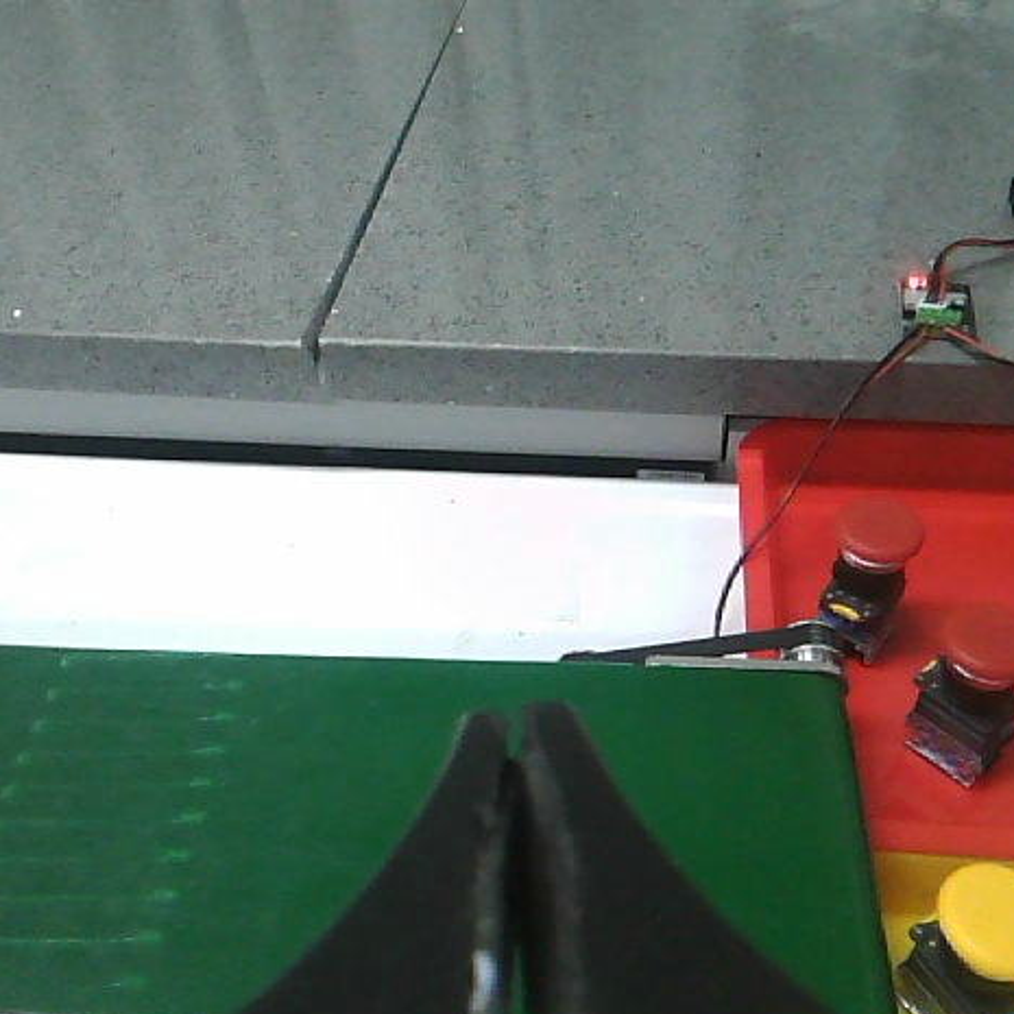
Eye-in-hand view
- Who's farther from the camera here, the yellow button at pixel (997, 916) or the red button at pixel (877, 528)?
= red button
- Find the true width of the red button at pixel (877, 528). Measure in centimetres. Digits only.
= 3.7
